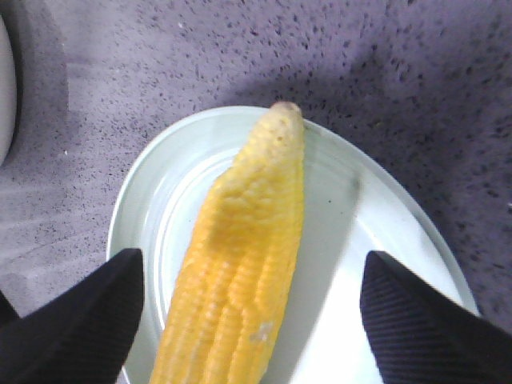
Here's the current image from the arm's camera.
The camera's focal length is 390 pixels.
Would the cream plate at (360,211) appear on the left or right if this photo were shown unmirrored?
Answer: right
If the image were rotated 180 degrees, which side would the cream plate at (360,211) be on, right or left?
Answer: left
